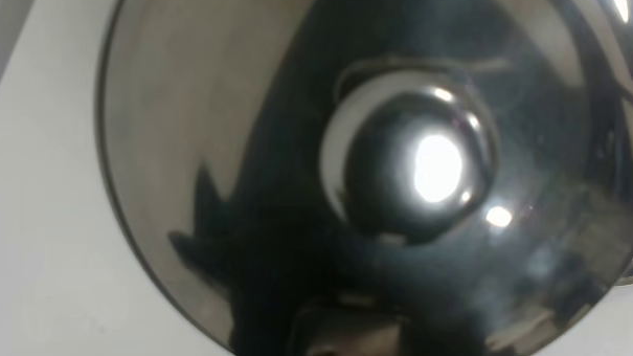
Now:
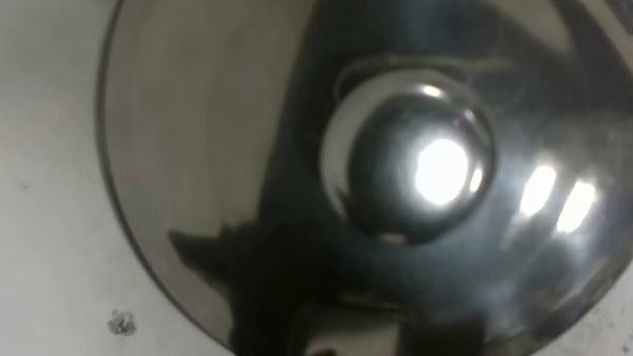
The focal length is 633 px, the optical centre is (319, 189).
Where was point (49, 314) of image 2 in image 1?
out of view
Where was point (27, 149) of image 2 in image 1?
[177, 350]
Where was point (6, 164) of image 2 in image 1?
out of view
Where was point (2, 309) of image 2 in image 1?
out of view
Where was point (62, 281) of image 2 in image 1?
out of view
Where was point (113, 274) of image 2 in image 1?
out of view
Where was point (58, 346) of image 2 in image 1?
out of view
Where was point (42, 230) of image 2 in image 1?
out of view
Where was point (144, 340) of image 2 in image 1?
out of view
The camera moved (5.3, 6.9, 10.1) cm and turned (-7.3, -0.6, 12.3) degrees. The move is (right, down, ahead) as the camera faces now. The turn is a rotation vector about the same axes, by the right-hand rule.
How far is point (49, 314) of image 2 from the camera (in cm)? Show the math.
In image 1: out of view, so can't triangulate
Estimated depth ~ 25.1 cm
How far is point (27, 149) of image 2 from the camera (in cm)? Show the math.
In image 1: (177, 350)
Lens distortion: small
Corrected for the turn = (177, 350) rotated by (7.3, 0.6, -12.3) degrees = (216, 292)
Parallax in x = 216 - 27 = 189 px
Pixels from centre = 216 - 319 = -103 px
Depth = (focal length * move right - pixels from centre * move ahead) / parallax = (633 * 5.3 - (-103) * 10.1) / 189 = (3354.9 - (-1040.3)) / 189 = 4395.2 / 189 = 23.3 cm
